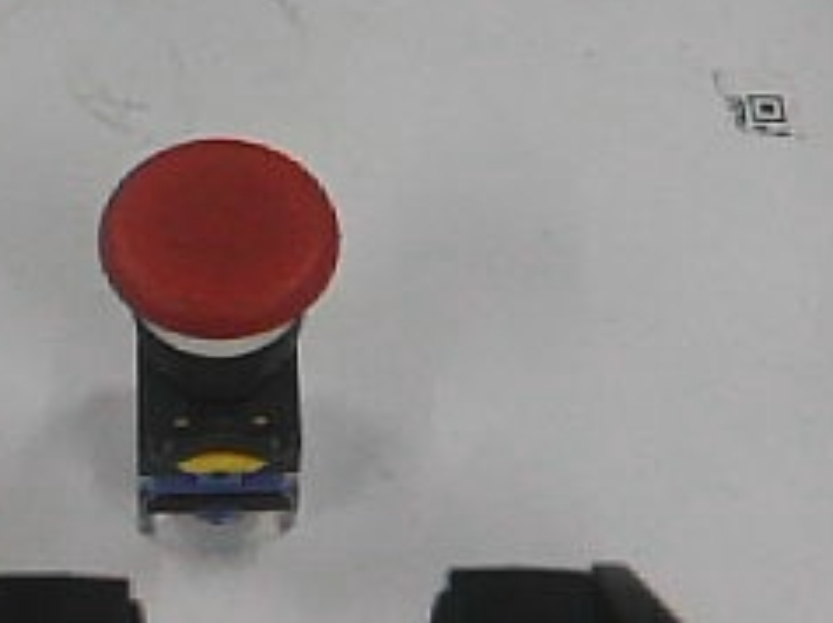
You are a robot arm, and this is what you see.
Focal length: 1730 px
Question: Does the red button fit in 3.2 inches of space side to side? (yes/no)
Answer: Yes.

